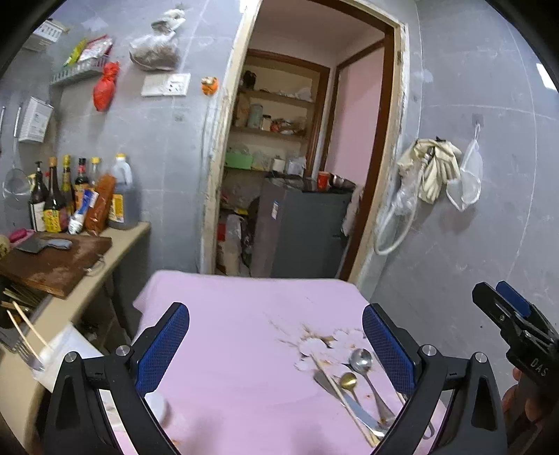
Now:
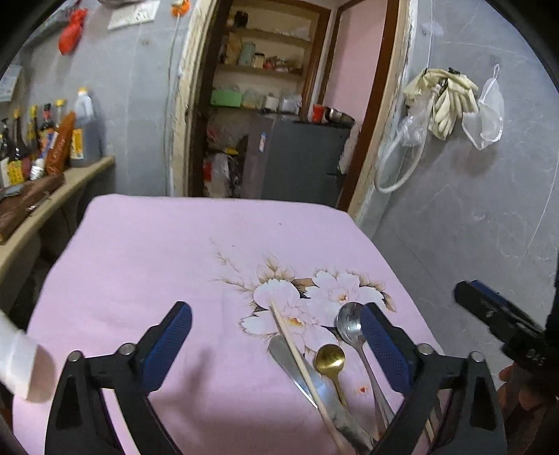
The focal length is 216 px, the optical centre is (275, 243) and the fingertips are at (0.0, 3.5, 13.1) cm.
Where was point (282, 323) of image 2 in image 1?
[319, 363]
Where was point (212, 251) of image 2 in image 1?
[266, 320]
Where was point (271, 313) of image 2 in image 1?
[311, 358]
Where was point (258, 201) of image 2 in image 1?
[290, 280]
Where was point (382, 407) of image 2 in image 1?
[382, 408]
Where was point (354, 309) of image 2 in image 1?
[362, 352]
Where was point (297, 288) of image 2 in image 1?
[324, 342]
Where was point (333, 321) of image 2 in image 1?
[348, 360]
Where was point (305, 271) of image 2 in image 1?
[328, 331]
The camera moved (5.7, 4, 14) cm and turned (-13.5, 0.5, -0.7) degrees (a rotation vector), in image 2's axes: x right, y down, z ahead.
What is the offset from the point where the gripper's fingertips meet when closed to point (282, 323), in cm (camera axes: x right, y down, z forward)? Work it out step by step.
In image 1: (319, 363)
Lens distortion: too large to triangulate
Depth by eye ≈ 19.5 cm
Right of the camera ≈ 0.7 cm
Down from the camera ≈ 7.6 cm
Offset = (right, down, depth) - fingertips = (0.7, 7.6, 19.5) - (0.0, 3.5, 13.1) = (0.7, 4.1, 6.4) cm
Between the fingers? no
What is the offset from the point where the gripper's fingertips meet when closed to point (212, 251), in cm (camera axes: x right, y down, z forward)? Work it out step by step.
In image 1: (266, 320)
Lens distortion: small
Corrected for the turn = (266, 320) rotated by (13.5, -0.5, 0.7) degrees = (264, 266)
Shift in x = 264 - 212 = 52 px
Pixels from centre = 264 - 275 = -11 px
Depth = (focal length × move right - pixels from centre × move ahead) / shift = (216 × 5.7 - (-11) × 14) / 52 = (1231.2 - (-154)) / 52 = 1385.2 / 52 = 26.6 cm
Right of the camera ≈ -8.0 cm
Down from the camera ≈ 1.0 cm
Offset = (right, down, depth) - fingertips = (-8.0, 1.0, 26.6) - (0.0, 3.5, 13.1) = (-8.0, -2.5, 13.5) cm
Between the fingers? no
